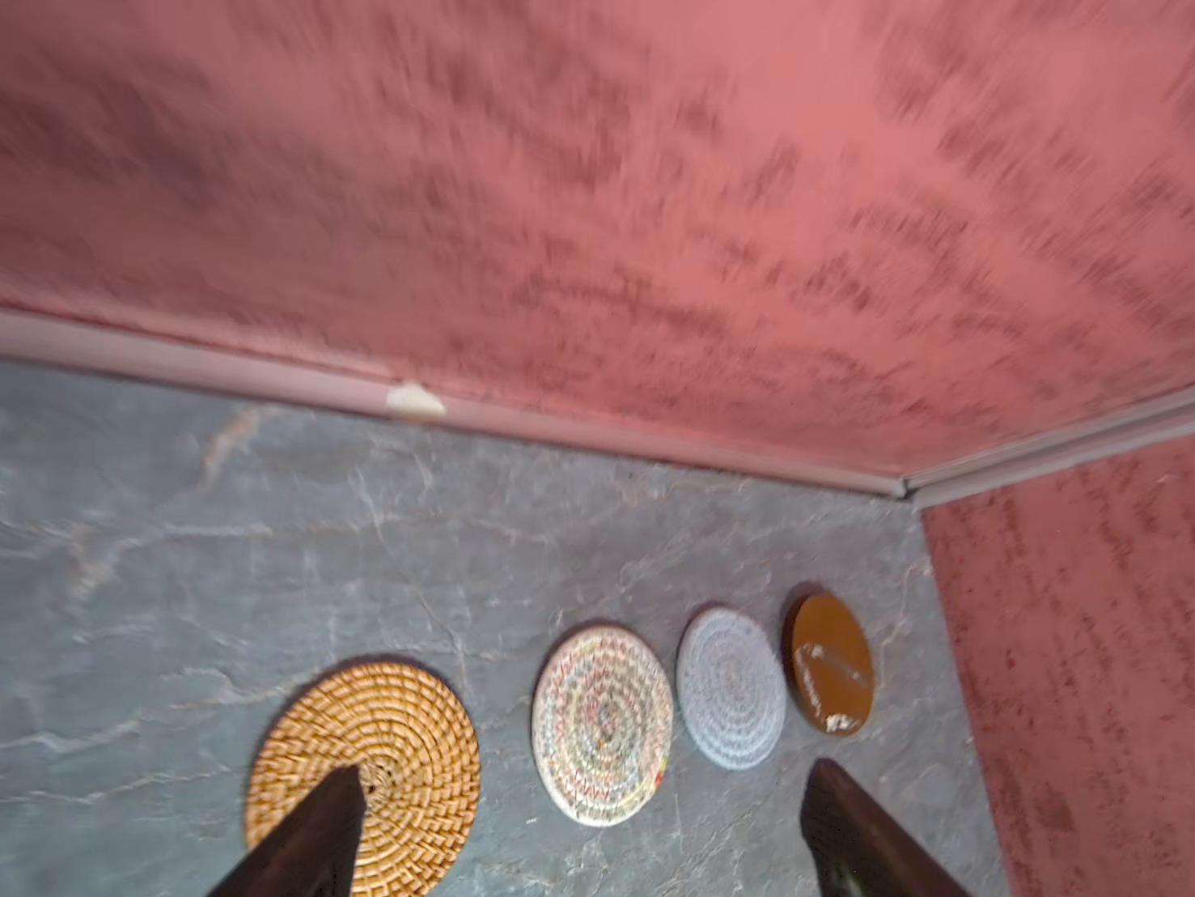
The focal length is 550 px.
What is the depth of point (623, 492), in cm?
40.6
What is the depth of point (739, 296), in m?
0.287
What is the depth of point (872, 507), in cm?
58.7
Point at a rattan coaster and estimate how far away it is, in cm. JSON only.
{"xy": [381, 716], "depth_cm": 27.5}
